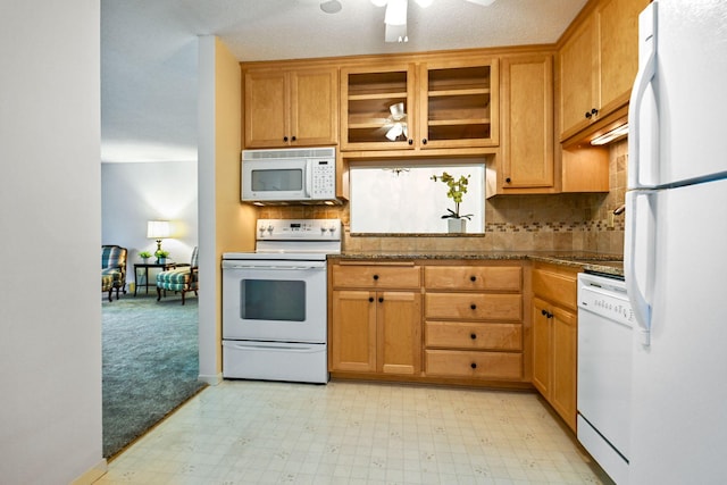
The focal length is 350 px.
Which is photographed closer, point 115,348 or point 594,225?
point 594,225

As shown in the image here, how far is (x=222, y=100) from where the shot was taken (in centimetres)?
247

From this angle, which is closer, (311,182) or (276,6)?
(276,6)

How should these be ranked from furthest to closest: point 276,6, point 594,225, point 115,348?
point 115,348 > point 594,225 > point 276,6

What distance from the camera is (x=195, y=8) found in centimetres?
210

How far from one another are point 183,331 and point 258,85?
2649mm

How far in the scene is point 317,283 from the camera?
2.40m

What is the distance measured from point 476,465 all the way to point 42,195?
2053mm

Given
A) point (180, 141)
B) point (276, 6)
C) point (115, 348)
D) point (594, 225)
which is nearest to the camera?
point (276, 6)

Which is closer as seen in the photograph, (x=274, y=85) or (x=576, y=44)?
(x=576, y=44)

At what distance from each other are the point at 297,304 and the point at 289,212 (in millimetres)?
893

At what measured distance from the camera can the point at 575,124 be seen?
7.12 ft

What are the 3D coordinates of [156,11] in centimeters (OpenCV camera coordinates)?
(-128, -142, 215)

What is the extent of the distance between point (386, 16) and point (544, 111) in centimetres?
135

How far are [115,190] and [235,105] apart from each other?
521cm

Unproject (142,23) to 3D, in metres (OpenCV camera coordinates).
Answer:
(-1.44, -1.43, 2.27)

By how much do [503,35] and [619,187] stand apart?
1.27m

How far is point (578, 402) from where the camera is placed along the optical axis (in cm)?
161

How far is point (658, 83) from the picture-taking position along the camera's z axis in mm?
920

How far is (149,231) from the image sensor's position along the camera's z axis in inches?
236

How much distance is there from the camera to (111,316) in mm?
4387

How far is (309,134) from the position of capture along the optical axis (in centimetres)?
267

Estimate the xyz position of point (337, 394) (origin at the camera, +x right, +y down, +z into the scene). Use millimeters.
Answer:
(-167, 994, 2270)
